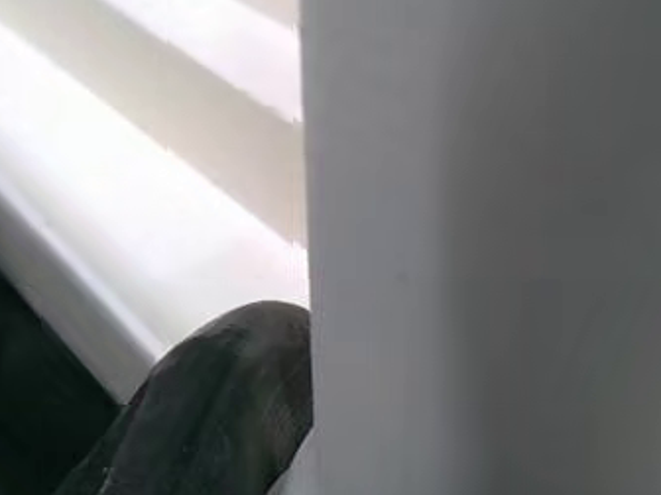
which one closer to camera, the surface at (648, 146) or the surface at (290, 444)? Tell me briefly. the surface at (648, 146)
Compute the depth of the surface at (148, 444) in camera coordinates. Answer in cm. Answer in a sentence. It's about 6.4 cm away.
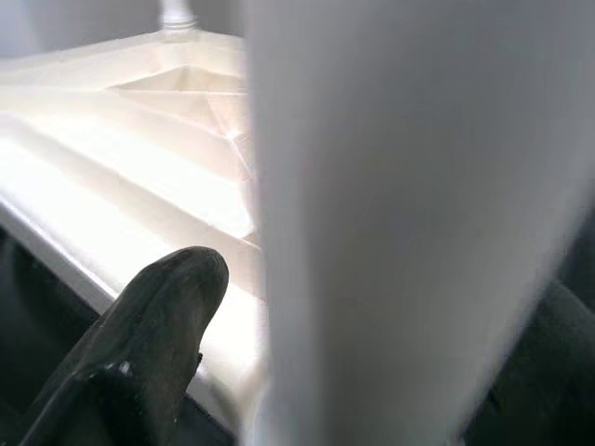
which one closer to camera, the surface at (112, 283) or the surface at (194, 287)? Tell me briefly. the surface at (194, 287)
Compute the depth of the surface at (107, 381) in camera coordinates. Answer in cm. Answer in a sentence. It's about 5.5 cm away.
